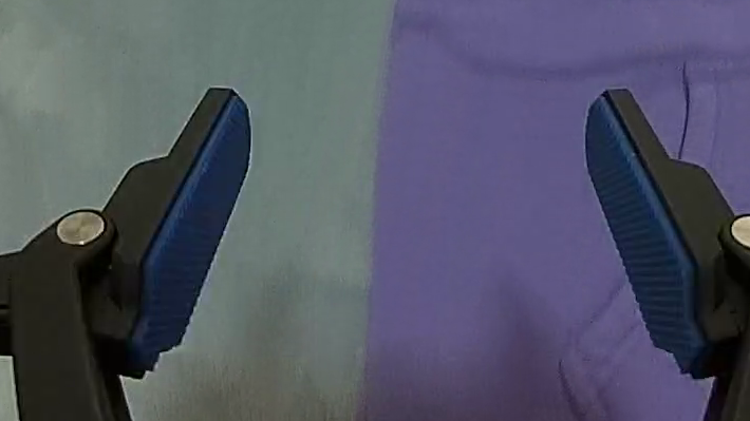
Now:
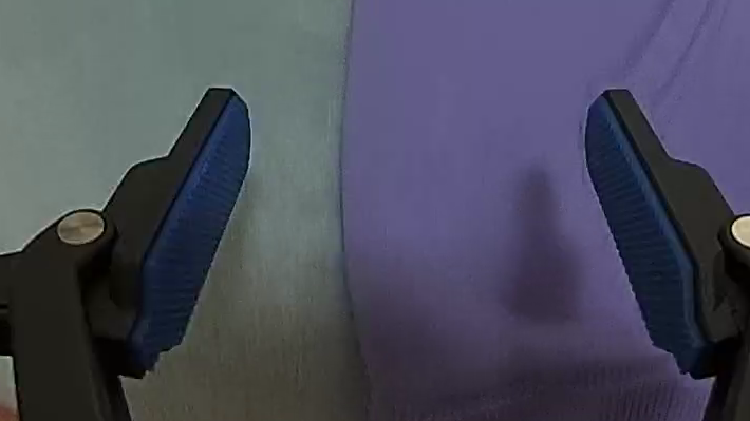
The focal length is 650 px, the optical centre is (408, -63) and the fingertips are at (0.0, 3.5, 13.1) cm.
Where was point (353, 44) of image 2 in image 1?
[373, 295]
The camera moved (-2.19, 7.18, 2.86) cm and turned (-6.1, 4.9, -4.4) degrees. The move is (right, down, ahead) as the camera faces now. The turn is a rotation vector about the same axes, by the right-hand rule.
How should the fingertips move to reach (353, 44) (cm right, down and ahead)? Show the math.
In image 1: (373, 295)
Lens distortion: too large to triangulate
Estimated depth ≈ 18.5 cm
Right of the camera = (x - centre x) · depth / focal length = (353 - 408) · 18.5 / 650 = -1.6 cm
Down from the camera = (y - centre y) · depth / focal length = (44 - (-63)) · 18.5 / 650 = 3.0 cm
From the fingertips = (right, down, depth) - fingertips = (-1.6, 3.0, 18.5) - (0.0, 3.5, 13.1) = (-1.6, -0.5, 5.4) cm
If I closed now, would that point be between the fingertips? no
